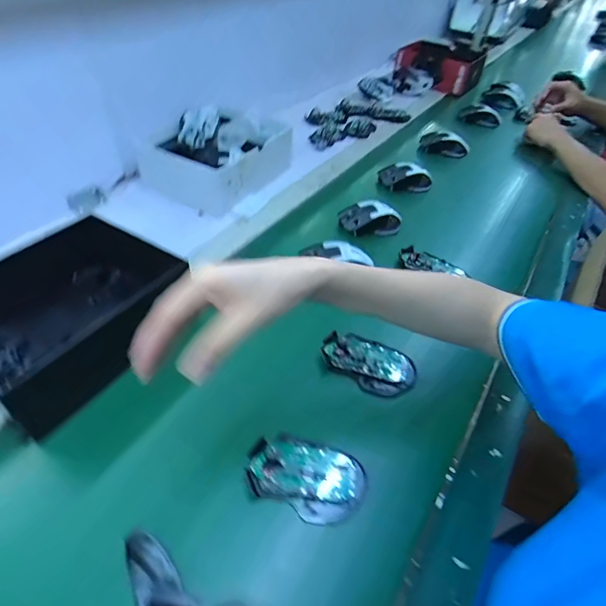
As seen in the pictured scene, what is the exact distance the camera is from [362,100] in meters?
1.197

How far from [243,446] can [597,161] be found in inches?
35.04

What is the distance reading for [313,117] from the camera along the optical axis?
1.028 metres

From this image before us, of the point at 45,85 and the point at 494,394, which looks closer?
the point at 494,394

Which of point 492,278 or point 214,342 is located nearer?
point 214,342

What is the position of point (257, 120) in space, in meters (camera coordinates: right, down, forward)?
(-0.089, -0.354, 0.776)

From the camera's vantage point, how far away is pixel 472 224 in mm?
834

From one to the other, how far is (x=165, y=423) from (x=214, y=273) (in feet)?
0.878

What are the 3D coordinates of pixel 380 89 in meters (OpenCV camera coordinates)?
(0.227, -0.626, 1.173)

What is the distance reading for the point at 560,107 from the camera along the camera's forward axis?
97.1 centimetres

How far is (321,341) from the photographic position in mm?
497

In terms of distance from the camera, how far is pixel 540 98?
0.964m

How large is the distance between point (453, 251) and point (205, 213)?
53.0 cm

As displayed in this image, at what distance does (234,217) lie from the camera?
0.700 m

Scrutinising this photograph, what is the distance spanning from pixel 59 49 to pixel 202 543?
2.477 ft

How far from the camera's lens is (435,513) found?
38.7 cm

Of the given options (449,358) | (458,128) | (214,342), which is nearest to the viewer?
(214,342)

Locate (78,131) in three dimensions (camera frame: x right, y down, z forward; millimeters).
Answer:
(-400, -305, 712)

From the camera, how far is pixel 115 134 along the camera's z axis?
0.717 m

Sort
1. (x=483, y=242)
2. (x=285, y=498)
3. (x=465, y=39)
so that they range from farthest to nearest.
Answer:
(x=465, y=39) → (x=483, y=242) → (x=285, y=498)

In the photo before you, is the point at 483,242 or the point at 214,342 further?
the point at 483,242

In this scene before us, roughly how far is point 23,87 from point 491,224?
888mm

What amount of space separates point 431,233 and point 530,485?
0.502 meters
